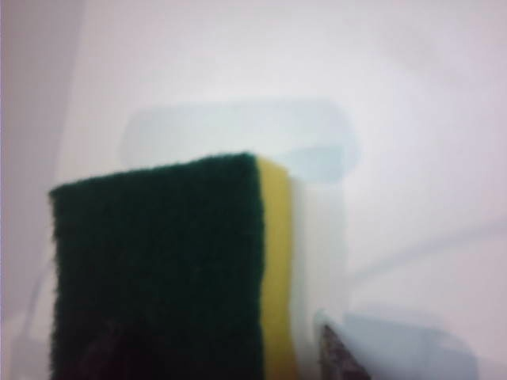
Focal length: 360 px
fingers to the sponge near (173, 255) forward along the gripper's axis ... 0.3 inches
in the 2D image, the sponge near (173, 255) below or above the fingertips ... Above
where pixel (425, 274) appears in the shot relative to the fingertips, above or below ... Above
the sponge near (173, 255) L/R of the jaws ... Left
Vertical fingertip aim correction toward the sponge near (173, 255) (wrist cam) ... Up
